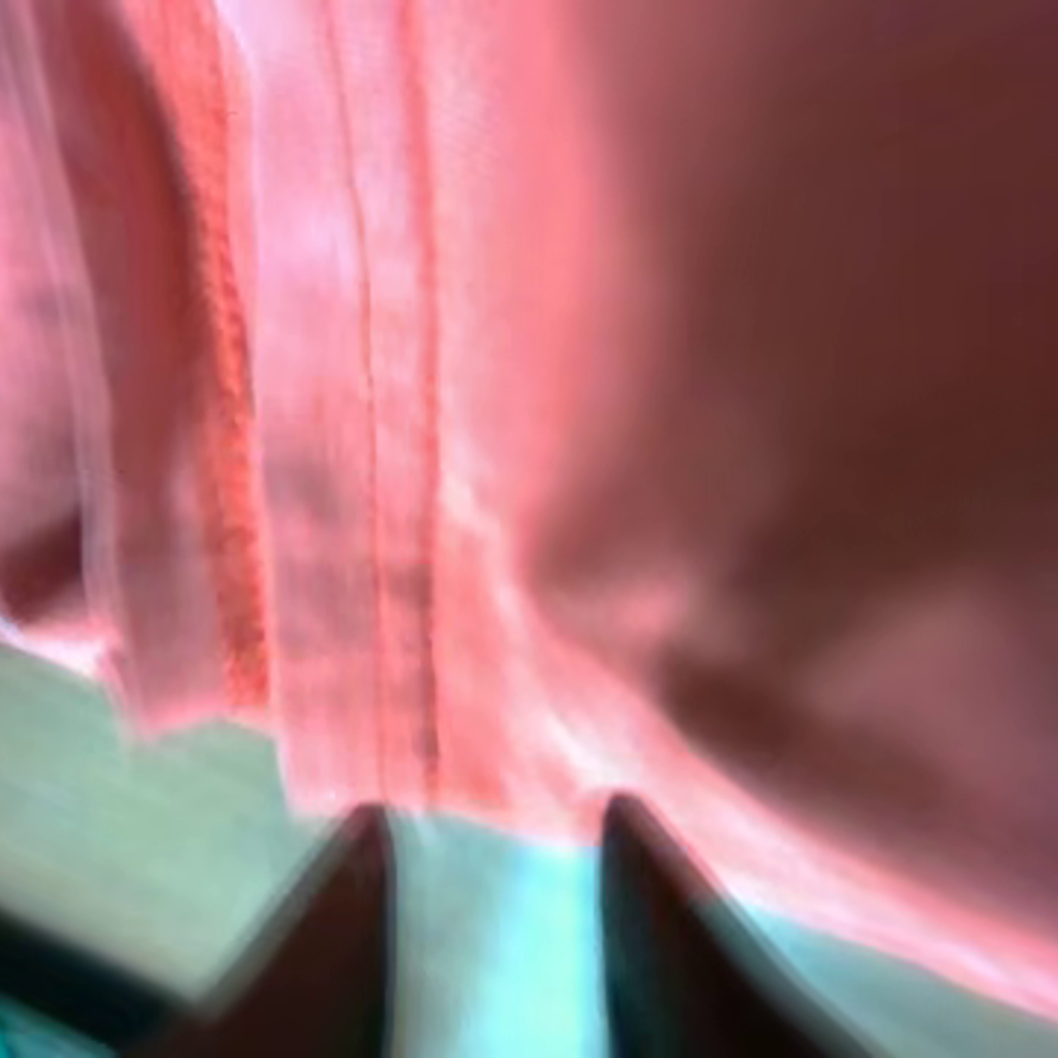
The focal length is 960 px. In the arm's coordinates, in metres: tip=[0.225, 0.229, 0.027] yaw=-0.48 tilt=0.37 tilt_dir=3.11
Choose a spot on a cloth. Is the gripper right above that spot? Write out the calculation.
Cloth: pixel (712, 407)
Spot straight below the gripper: (592, 630)
Gap right in the picture ≈ 0.012 m
Gap up in the picture ≈ 0.034 m
Picture right, in the arm's axes = (cos(yaw), sin(yaw)) = (cos(-0.48), sin(-0.48)) = (0.887, -0.462)
Picture up, in the arm's axes = (-sin(yaw), cos(yaw)) = (0.462, 0.887)
Move = gap right × picture right + gap up × picture up = 0.012 × (0.887, -0.462) + 0.034 × (0.462, 0.887) = (0.026, 0.025) m
Goal = tip + move = (0.225, 0.229) + (0.026, 0.025) = (0.251, 0.254) m
Distance to move = √(0.026² + 0.025²) = 0.036 m
Lined up (within 0.02 m)? 0.036 ≥ 0.02, so no
